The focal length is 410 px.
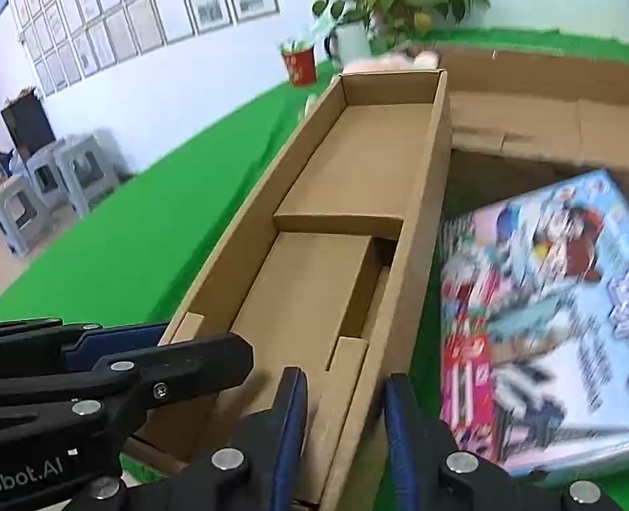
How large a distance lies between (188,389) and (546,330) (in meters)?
0.15

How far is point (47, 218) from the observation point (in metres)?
2.45

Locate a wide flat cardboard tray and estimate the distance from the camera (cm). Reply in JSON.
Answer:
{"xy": [609, 123], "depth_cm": 40.0}

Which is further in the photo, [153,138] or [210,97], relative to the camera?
[153,138]

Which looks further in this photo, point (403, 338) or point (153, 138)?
point (153, 138)

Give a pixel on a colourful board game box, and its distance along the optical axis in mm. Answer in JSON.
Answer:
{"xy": [576, 318], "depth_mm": 157}

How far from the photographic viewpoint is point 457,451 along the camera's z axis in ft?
0.26

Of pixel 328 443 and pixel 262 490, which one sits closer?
pixel 262 490

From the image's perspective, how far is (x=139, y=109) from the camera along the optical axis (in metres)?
2.15

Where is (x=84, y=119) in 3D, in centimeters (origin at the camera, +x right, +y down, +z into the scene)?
(-166.9, -98.6, 251.5)

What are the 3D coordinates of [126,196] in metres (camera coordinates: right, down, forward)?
(-0.271, -0.087, 0.543)

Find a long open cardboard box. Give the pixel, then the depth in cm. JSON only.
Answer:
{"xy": [328, 237], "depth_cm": 19.1}

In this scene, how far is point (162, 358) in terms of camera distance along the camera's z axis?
0.360 feet

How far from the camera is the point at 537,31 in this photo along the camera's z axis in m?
0.97

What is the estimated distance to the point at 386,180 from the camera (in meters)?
0.20

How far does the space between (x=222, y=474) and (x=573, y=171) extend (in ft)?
0.90

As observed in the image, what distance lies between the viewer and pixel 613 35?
84.6cm

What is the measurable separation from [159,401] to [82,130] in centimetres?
316.9

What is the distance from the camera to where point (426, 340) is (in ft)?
0.78

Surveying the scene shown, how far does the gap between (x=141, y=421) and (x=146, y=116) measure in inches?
95.06
